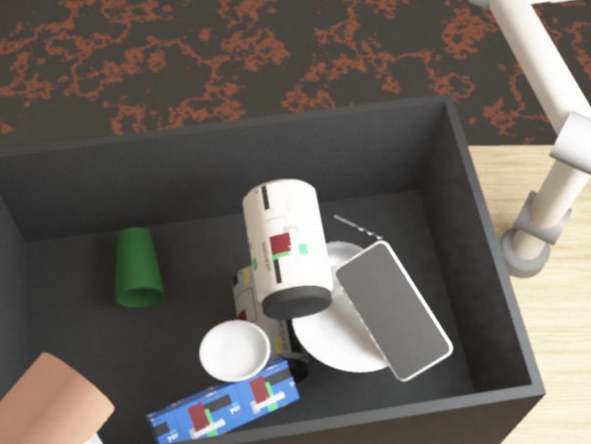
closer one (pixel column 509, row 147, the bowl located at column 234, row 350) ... The bowl located at column 234, row 350.
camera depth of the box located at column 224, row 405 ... 101.2 centimetres.
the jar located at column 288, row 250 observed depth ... 98.9 centimetres.
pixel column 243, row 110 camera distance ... 232.6 centimetres.
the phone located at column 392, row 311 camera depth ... 100.7 centimetres.
